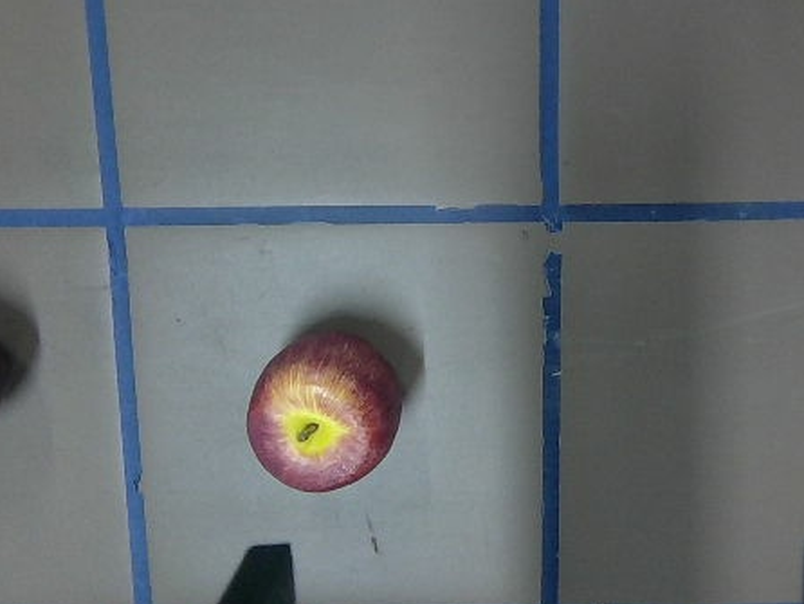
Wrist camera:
### Which way should I jog the tool to line it up with the apple at (323,415), left or right?
The apple at (323,415)? left.

### what's the forward distance to the apple at (323,415) from the fingertips along the approach axis
No need to be exact.
25cm in the pointing direction.

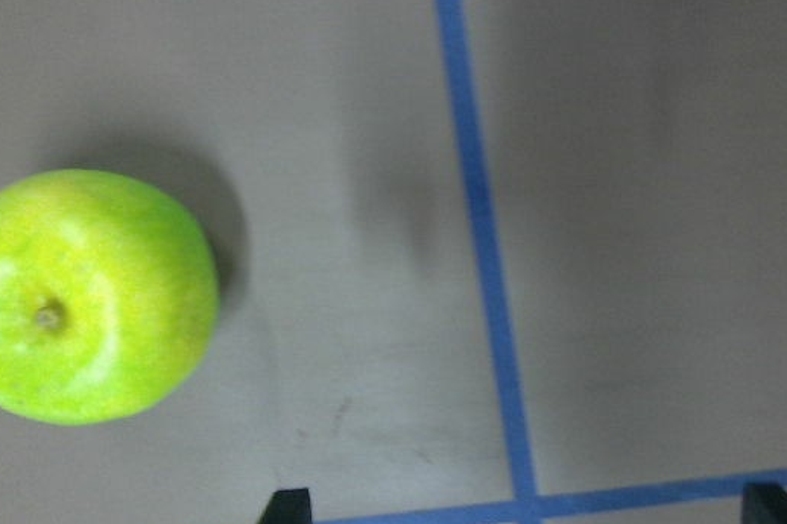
### Which way should I jog the tool to line it up with the apple, left or right?
The apple? left.

### what's the forward distance to the apple from the fingertips along the approach axis
No need to be exact.
6cm in the pointing direction.

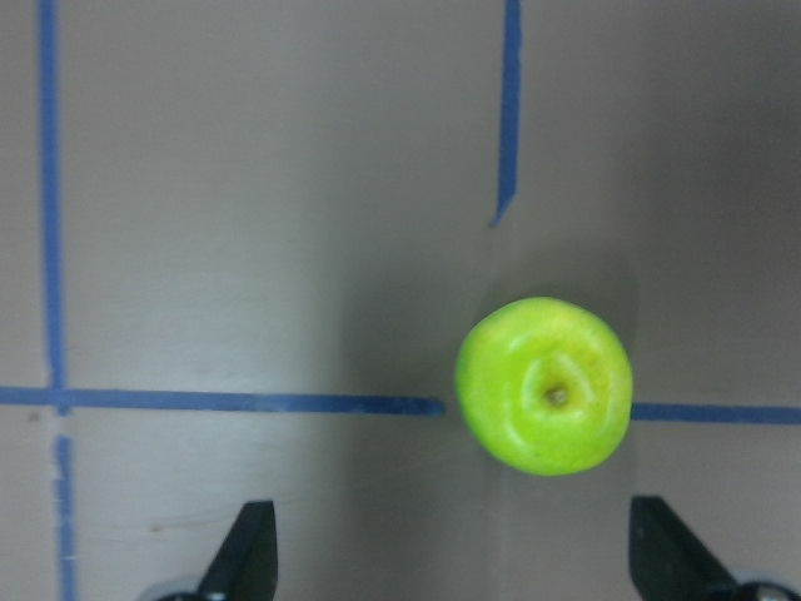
### Which way should I jog the tool to line it up with the apple, left or right?
The apple? right.

### what's the forward distance to the apple from the fingertips along the approach axis
No need to be exact.
11cm in the pointing direction.

